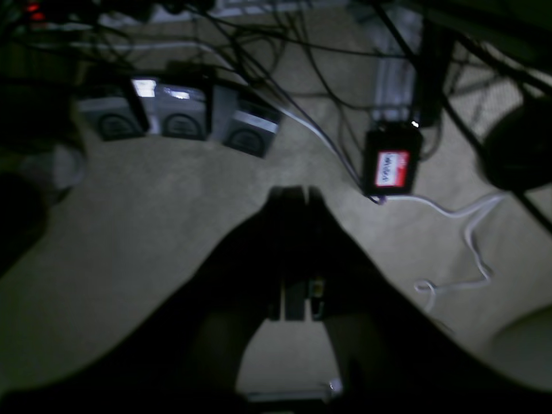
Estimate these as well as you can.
Q1. Pick the farther one: the point at [276, 64] or the point at [419, 238]. Answer in a sentence.
A1. The point at [419, 238] sits farther back.

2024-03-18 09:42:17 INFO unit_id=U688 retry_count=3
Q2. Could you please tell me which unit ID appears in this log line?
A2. The unit ID in the log line is U688.

Q3. depth of the red-labelled box at [393, 168] relative to the point at [401, 27], how much more
Answer in a sentence.
A3. The red-labelled box at [393, 168] is farther by 8.6 centimetres.

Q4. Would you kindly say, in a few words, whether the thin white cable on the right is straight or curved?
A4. Loosely curved

Q5. Length of the straight line joining the red-labelled box at [393, 168] and the point at [249, 194]? Tell me briefly.
A5. About 32.7 centimetres apart.

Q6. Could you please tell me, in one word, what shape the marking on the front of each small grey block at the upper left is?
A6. Circular

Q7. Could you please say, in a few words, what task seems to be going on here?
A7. Possibly handling small devices and cables

